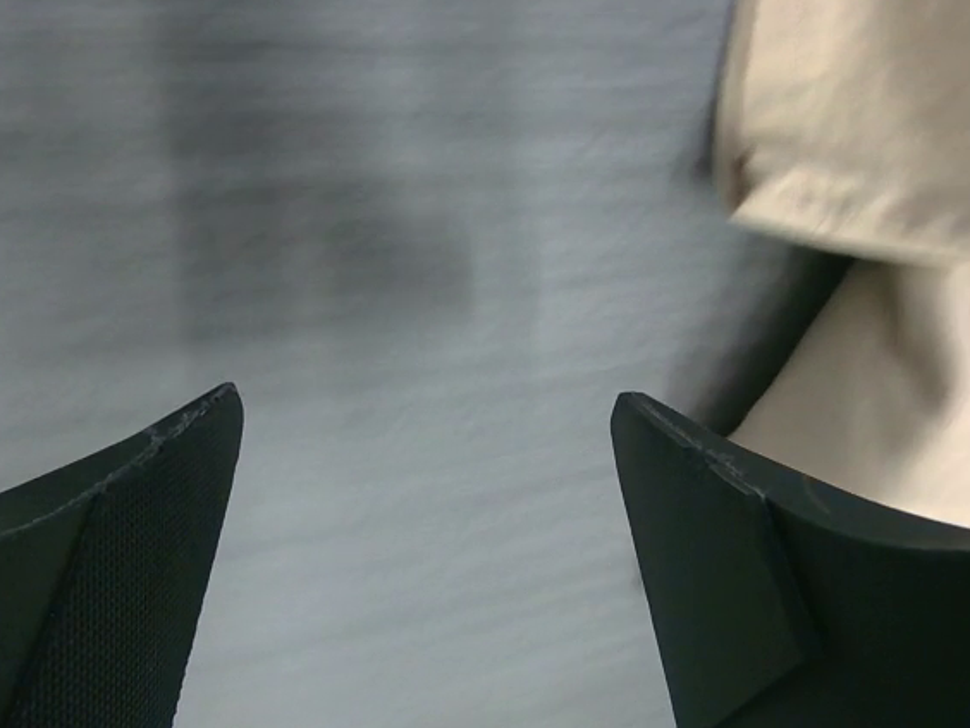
my fingertips and the tan cloth @ x=855, y=124, less than 3 inches apart? Answer: nope
